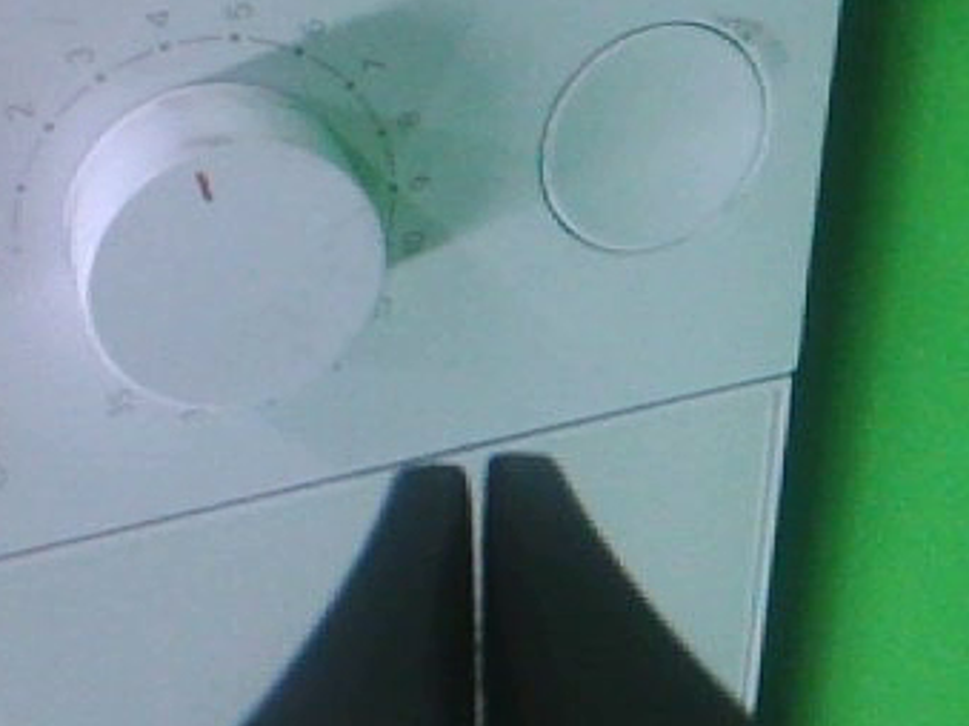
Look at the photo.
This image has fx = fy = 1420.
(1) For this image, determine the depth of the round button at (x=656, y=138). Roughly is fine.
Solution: 0.20 m.
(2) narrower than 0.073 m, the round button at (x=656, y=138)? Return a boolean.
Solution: True
